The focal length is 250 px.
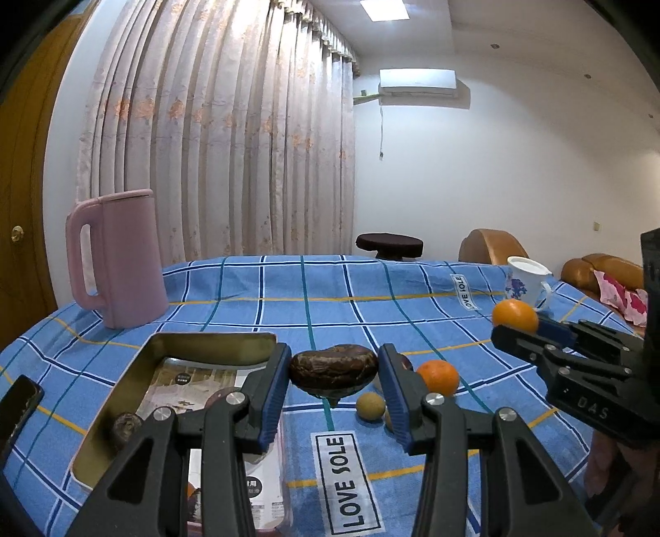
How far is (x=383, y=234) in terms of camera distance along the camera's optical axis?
254.5cm

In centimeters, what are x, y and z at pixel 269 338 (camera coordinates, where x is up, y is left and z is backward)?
(-5.5, 6.5, -25.2)

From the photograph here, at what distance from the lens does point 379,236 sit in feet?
7.79

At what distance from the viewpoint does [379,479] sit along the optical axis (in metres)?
0.14

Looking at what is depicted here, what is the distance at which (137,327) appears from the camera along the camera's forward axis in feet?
1.04

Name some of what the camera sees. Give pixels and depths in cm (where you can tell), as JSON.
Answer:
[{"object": "checked blue tablecloth", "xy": [413, 306], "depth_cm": 43.0}, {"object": "small tan round fruit", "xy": [370, 407], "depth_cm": 19.7}, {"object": "dark fruit", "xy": [123, 428]}, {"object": "open tin", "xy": [173, 351], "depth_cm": 24.3}]

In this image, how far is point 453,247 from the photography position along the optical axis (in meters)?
2.42

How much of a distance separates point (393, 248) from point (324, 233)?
62.7 cm

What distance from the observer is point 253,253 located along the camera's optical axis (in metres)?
1.46

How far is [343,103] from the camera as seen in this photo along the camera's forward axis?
6.773 feet

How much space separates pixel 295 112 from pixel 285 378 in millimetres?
1889

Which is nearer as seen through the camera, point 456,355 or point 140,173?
point 456,355

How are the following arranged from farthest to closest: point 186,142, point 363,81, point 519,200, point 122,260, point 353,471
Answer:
1. point 363,81
2. point 519,200
3. point 186,142
4. point 122,260
5. point 353,471

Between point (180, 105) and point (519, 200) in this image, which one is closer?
point (180, 105)

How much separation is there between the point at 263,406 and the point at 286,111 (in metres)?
1.81

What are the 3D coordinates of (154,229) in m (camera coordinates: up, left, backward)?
(0.094, 0.299, -0.343)

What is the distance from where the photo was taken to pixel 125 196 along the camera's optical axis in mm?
263

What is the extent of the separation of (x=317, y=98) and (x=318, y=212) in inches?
39.74
